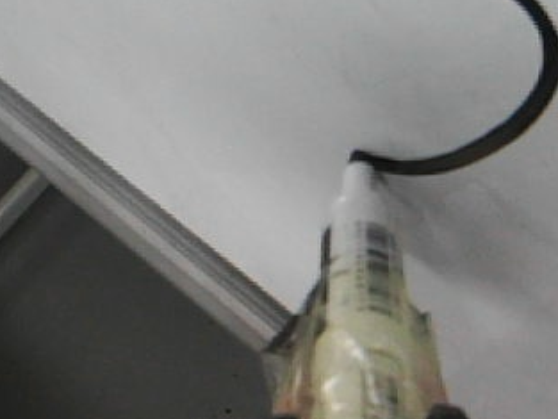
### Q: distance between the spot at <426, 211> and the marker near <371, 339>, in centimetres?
Best guess: 4.7 cm.

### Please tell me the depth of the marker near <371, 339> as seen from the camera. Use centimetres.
12.4 cm, roughly.

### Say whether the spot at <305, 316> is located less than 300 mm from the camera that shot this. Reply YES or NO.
YES

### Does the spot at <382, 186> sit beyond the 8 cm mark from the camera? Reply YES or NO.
YES

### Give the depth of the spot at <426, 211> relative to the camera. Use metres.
Around 0.165 m.

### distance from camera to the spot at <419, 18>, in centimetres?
The spot at <419, 18> sits about 14.5 cm away.

